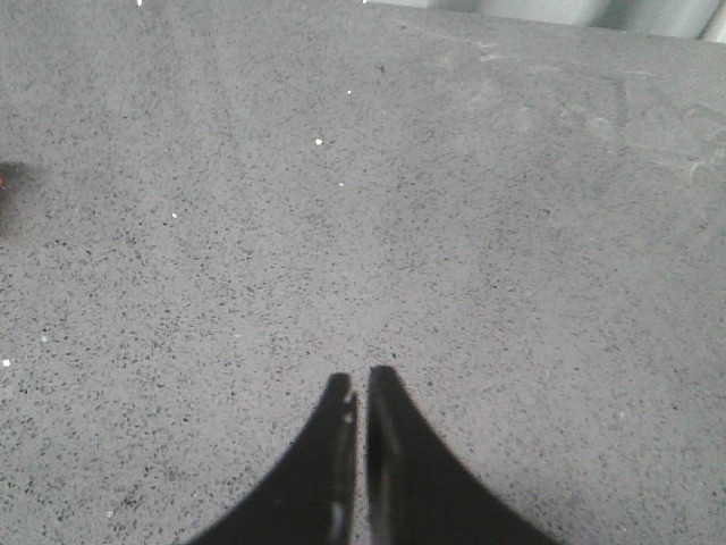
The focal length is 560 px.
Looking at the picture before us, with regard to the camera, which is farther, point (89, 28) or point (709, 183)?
point (89, 28)

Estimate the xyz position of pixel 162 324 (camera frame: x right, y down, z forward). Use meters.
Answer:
(-0.117, 0.039, 0.334)

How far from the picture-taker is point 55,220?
1.218 feet

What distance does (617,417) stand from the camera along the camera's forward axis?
1.085 ft

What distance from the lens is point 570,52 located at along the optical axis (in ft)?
1.853

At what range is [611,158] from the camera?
47.4 cm

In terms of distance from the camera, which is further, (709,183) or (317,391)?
(709,183)

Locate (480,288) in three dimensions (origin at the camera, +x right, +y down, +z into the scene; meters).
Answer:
(0.082, 0.020, 0.376)

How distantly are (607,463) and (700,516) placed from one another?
0.053 m

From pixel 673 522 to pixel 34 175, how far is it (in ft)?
1.475

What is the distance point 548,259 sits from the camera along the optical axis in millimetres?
398

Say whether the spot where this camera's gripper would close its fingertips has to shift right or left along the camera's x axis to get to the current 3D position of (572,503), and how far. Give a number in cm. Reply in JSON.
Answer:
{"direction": "right", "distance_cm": 11.0}

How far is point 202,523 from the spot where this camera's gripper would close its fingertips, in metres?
0.199

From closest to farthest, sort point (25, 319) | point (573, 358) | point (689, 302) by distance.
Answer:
point (25, 319), point (573, 358), point (689, 302)

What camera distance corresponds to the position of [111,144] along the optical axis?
419 mm

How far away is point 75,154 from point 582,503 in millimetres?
399

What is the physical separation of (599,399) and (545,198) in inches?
6.47

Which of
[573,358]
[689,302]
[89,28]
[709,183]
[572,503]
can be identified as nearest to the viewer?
[572,503]

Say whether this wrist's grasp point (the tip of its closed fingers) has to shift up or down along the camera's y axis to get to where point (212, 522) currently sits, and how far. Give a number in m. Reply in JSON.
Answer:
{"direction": "down", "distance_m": 0.096}

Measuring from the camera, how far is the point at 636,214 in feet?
1.430

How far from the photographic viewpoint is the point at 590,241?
1.355 ft

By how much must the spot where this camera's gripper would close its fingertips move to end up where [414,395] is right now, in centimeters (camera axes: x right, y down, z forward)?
(2.9, 4.7, 20.8)

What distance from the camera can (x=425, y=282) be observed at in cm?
37.4

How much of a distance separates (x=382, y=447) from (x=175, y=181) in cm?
35.8

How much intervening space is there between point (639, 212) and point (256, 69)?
0.338 metres

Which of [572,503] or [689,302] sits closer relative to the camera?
[572,503]

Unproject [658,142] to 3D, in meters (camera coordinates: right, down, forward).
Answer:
(0.262, -0.102, 0.493)
